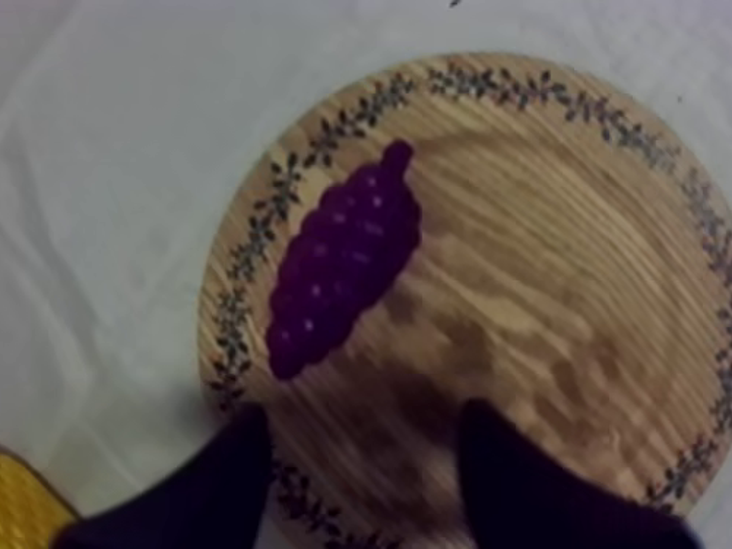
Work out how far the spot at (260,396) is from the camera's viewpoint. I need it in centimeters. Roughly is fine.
32 cm.
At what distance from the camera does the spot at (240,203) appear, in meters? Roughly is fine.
0.33 m.
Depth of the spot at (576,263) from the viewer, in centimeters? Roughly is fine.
30 cm.
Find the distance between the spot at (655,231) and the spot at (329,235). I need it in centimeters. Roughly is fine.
19 cm.
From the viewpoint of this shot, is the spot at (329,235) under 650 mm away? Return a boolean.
True
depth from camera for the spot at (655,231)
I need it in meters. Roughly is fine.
0.30 m.
